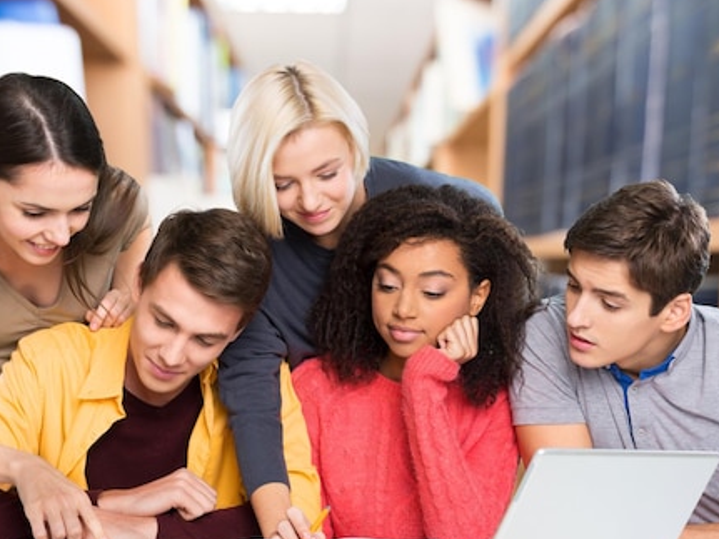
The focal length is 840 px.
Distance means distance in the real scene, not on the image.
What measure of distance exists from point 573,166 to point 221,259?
1.19m

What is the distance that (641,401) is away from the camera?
118 centimetres

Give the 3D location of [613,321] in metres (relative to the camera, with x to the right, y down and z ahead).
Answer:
(0.34, 0.07, 1.13)

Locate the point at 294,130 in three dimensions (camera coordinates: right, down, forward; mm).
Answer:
(-98, -208, 1262)

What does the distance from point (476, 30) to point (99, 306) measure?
2.27 metres

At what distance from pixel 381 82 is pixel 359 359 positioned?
3.88 m

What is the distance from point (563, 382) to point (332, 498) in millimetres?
386

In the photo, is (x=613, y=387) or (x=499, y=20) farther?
(x=499, y=20)

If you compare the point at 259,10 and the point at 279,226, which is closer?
the point at 279,226

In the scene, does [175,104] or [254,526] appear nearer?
[254,526]

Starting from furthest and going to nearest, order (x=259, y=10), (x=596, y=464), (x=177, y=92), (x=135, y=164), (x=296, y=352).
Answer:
(x=259, y=10), (x=177, y=92), (x=135, y=164), (x=296, y=352), (x=596, y=464)

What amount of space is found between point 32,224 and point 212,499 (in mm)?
424

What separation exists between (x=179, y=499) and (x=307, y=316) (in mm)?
386

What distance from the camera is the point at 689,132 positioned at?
4.71 feet

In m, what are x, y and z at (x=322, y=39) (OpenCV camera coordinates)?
(-0.18, -1.11, 4.06)

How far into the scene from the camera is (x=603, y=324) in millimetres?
1128

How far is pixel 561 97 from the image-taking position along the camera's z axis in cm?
215

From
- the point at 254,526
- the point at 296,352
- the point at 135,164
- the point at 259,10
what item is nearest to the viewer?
the point at 254,526

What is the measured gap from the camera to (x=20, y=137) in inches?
41.3

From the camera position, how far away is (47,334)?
1.18m

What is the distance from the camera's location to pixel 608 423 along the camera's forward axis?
1.20 meters

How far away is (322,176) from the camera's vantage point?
1.29m

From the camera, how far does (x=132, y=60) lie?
6.95 feet
